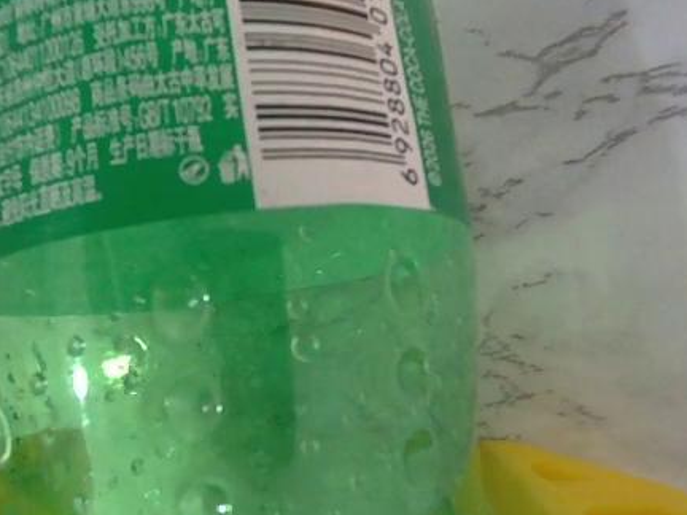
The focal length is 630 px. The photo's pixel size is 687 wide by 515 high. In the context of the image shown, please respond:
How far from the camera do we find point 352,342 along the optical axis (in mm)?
69

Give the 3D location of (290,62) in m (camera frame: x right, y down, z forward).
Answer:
(-0.006, -0.021, 0.068)

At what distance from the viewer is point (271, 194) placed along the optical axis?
6.6cm

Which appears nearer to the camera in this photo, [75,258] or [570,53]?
[75,258]

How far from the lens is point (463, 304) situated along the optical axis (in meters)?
0.09

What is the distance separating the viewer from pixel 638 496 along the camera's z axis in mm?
77

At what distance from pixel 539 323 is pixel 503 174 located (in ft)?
0.08

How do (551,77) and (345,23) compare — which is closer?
(345,23)

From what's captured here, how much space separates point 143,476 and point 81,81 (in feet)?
0.14

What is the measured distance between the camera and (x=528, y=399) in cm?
9.8

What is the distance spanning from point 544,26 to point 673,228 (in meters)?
0.04

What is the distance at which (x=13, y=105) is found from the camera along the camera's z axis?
6.5 cm

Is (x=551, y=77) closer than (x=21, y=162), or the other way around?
(x=21, y=162)

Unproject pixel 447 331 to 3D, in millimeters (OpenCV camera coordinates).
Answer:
(13, 9, 79)

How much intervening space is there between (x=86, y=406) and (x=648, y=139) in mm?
84

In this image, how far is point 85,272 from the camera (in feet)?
0.21

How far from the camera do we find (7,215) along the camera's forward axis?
0.07 metres

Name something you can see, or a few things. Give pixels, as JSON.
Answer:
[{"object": "glossy see-through green plastic bottle", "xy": [229, 367]}]
